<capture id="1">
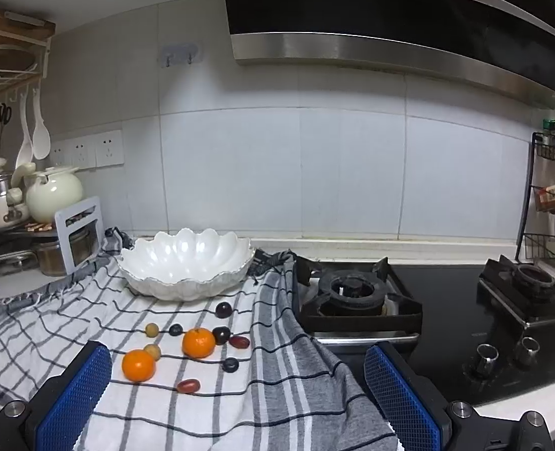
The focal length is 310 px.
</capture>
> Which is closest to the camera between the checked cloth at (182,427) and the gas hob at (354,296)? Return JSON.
{"answer": "checked cloth"}
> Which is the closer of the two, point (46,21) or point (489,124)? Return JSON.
{"answer": "point (46,21)"}
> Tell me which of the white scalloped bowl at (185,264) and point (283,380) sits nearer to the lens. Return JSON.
{"answer": "point (283,380)"}
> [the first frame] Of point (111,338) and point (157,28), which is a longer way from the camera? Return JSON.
{"answer": "point (157,28)"}
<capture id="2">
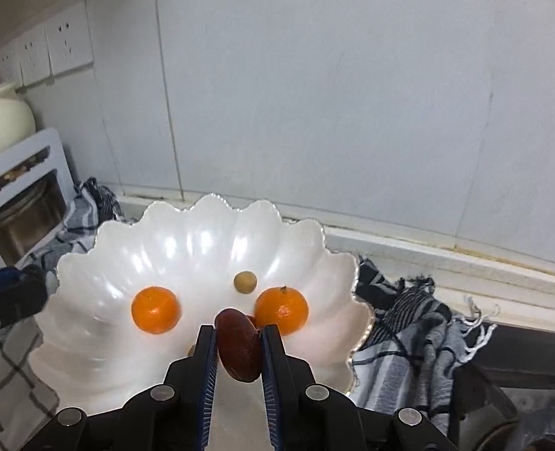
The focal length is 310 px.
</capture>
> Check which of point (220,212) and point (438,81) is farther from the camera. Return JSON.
{"answer": "point (220,212)"}
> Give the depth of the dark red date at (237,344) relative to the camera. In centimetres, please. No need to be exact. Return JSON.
{"answer_cm": 10}
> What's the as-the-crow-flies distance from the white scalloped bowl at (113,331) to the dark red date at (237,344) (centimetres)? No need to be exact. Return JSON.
{"answer_cm": 21}
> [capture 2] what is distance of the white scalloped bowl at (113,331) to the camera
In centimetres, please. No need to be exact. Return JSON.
{"answer_cm": 25}
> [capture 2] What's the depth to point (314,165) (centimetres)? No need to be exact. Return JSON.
{"answer_cm": 32}
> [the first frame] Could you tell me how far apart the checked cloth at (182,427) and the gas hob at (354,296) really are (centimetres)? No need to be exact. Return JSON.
{"answer_cm": 34}
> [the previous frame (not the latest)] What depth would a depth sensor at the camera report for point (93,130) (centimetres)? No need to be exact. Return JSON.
{"answer_cm": 68}
